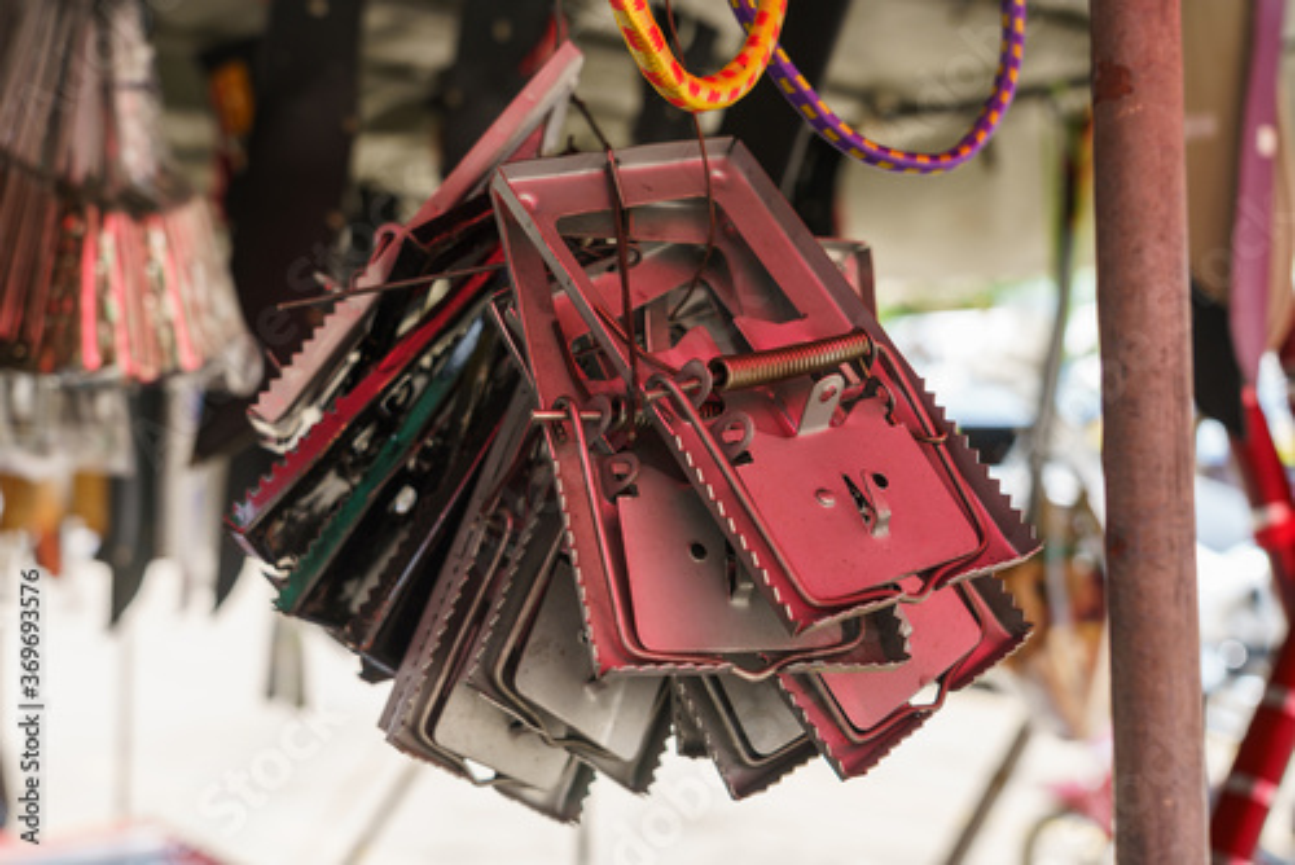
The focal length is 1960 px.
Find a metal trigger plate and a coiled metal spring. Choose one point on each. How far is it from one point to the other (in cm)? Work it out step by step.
Metal trigger plate: pixel (850, 503), depth ≈ 62.5 cm
Coiled metal spring: pixel (788, 361), depth ≈ 63.0 cm
Gap in the image plane ≈ 5.0 cm
Depth gap = 63.0 - 62.5 = 0.5 cm
Total distance = √(gap in the image plane² + depth gap²) = √(5.0² + 0.5²) = 5.0 cm
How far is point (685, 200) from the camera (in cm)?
69.7
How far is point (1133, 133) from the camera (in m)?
0.70
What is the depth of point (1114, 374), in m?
0.71
